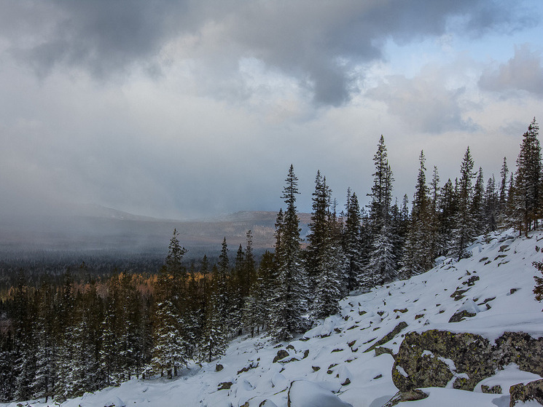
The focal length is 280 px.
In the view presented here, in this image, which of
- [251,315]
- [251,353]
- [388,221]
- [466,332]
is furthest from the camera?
[251,315]

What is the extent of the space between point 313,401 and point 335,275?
903 inches

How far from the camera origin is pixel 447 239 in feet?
162

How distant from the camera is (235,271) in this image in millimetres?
65340

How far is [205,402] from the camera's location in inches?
724

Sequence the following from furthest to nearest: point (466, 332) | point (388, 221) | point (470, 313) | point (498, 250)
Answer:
1. point (388, 221)
2. point (498, 250)
3. point (470, 313)
4. point (466, 332)

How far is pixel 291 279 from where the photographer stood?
29.1 metres

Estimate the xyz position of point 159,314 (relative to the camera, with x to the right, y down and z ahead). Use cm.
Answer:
(-1228, 1225, 3087)

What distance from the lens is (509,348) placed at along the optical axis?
18.7 ft

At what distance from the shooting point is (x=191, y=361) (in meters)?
36.2

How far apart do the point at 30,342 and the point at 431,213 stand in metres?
71.0

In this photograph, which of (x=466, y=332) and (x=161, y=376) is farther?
(x=161, y=376)

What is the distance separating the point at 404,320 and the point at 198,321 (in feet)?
129

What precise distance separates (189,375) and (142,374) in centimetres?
610

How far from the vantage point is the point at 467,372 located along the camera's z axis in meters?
5.81

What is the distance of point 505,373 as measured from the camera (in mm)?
5477

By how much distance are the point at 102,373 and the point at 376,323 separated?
4228cm

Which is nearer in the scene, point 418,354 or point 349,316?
point 418,354

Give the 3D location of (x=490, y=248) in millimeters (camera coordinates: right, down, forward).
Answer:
(19810, 4119, 25517)

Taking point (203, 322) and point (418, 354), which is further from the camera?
point (203, 322)

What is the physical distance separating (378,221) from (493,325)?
40509 mm

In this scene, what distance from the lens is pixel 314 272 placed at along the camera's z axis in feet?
124

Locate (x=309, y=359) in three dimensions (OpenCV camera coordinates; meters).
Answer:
(2.25, 9.28, 16.75)
